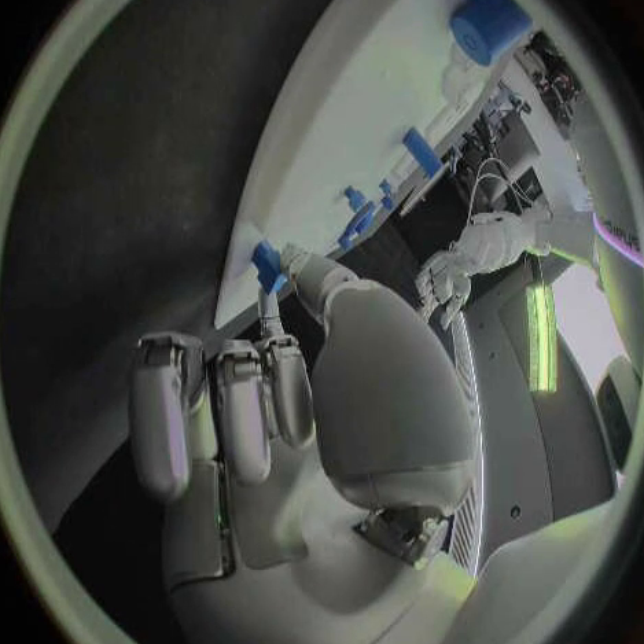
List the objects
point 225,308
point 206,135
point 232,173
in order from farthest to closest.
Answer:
point 225,308 > point 232,173 > point 206,135

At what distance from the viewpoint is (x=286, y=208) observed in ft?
0.281

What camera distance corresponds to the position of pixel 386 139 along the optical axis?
0.332ft

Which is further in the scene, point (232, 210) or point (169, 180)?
point (232, 210)

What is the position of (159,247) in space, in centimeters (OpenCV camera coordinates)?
(-7.1, -2.6, 5.9)

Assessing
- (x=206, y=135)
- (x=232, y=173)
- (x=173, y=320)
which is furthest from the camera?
(x=173, y=320)

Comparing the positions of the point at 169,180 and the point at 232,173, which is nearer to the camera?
the point at 169,180

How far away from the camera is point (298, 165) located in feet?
0.217

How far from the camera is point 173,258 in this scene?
7.1 cm

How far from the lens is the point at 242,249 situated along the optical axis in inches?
4.14

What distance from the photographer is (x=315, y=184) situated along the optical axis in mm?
88

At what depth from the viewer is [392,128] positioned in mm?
92

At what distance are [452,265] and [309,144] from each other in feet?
1.296

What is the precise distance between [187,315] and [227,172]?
0.088m

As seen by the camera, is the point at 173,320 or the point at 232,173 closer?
the point at 232,173

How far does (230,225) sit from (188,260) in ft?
0.090

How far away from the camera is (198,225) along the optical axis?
7.1cm

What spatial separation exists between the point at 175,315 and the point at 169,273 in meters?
0.036

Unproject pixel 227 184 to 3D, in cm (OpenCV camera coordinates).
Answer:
(-4.3, -5.0, 6.9)

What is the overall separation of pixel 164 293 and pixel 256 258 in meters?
0.064

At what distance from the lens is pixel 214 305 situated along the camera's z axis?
14.0 centimetres

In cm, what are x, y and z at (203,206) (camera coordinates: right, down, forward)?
(-5.3, -4.1, 6.6)
